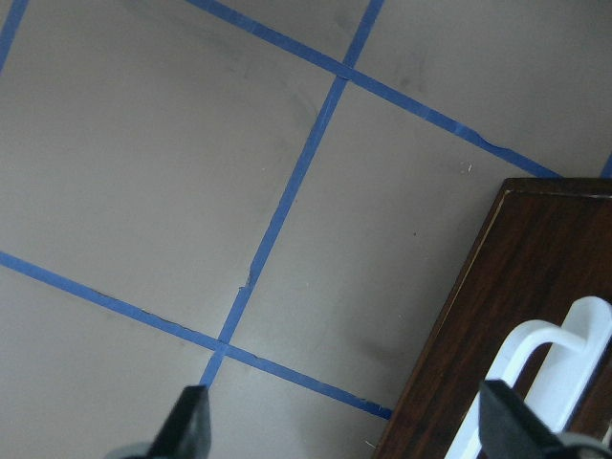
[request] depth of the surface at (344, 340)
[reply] Approximately 37.5 centimeters.
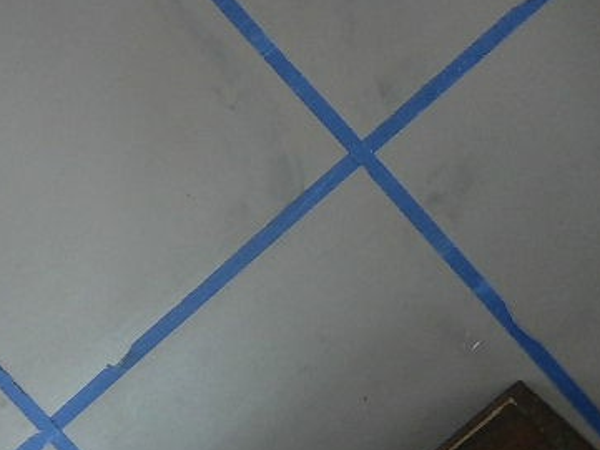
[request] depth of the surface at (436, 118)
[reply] Approximately 43.8 centimeters.
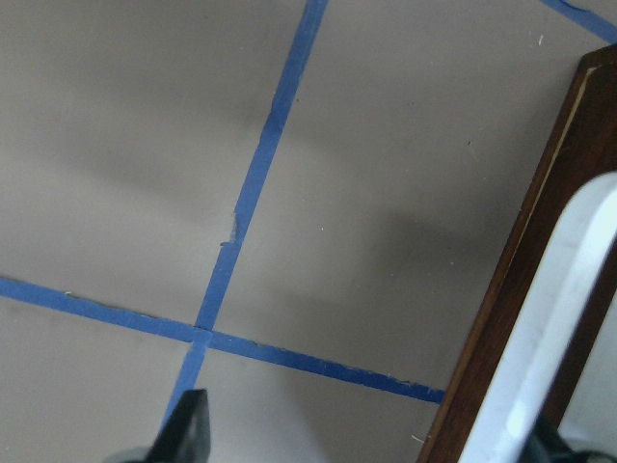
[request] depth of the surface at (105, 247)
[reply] Approximately 22.4 centimeters.
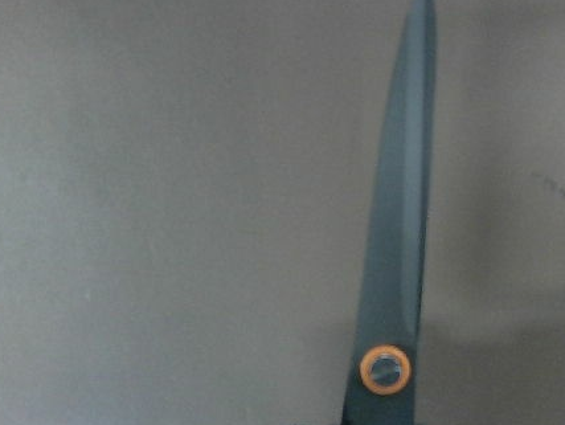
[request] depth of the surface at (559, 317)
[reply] Approximately 15.3 centimeters.
